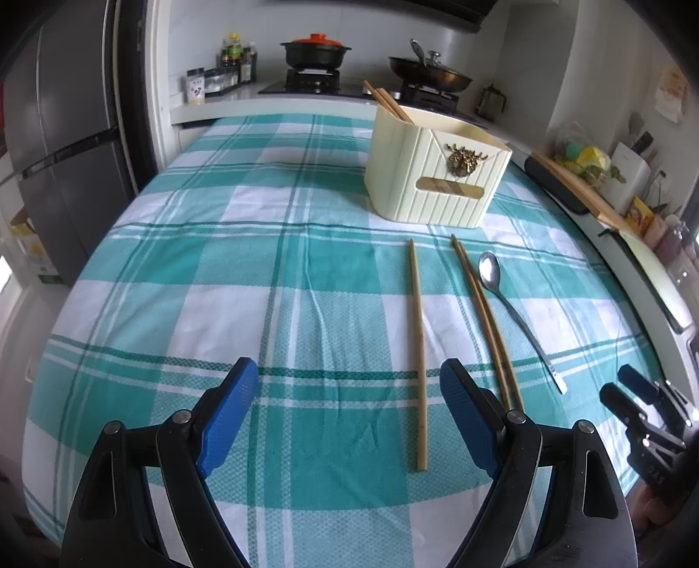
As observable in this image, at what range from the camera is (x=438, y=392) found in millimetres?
186

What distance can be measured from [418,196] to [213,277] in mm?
239

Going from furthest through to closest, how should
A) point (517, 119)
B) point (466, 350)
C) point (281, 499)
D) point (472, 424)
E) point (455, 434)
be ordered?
point (517, 119), point (466, 350), point (455, 434), point (281, 499), point (472, 424)

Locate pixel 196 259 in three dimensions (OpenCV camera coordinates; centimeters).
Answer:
(-15.3, -3.0, 24.2)

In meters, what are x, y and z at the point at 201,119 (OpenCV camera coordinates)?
(-0.408, -0.477, 0.565)

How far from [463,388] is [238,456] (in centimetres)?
14.0

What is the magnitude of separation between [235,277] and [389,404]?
17.1 cm

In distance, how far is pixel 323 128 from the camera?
21.89 inches

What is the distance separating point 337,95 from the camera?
645 mm

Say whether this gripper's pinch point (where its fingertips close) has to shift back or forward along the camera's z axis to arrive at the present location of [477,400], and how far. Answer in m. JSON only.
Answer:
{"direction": "back", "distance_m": 0.049}

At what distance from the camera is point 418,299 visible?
0.239m

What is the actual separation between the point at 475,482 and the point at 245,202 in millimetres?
375

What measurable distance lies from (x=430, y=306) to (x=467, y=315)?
3.8 cm

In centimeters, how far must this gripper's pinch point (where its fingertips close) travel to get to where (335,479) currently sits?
8.3

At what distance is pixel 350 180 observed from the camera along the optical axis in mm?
385

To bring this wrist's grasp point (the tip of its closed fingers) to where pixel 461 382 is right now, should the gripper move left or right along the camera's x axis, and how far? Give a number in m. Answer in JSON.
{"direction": "right", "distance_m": 0.044}

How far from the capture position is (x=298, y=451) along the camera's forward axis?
5.79 inches

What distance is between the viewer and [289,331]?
0.674 ft

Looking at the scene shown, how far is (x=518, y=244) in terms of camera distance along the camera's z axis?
34.5 cm

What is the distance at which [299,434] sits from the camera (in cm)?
15.4

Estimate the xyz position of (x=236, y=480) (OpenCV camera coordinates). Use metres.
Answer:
(-0.069, 0.119, 0.126)

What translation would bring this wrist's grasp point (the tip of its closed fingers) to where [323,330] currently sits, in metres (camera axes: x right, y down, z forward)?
(-0.018, -0.002, 0.080)

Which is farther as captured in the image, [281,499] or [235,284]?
[235,284]

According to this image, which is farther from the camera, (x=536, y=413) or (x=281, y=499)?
(x=536, y=413)

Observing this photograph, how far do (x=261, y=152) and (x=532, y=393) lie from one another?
527 mm

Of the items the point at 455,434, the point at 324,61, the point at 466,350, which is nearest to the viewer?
the point at 455,434
